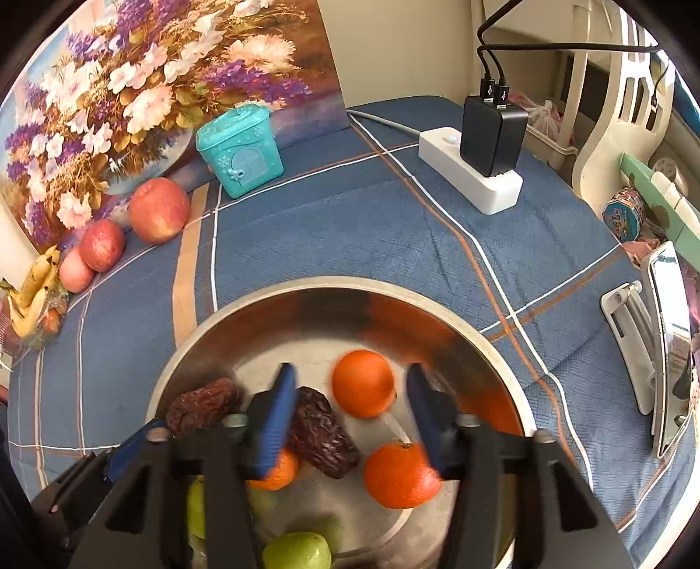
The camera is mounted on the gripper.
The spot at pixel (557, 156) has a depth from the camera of 10.0 inches.
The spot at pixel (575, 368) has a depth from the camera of 5.3 inches.
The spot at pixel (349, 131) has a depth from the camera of 12.2 inches.
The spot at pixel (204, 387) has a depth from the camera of 5.9 inches.
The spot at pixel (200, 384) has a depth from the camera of 6.2 inches.
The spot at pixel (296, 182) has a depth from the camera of 10.3 inches.
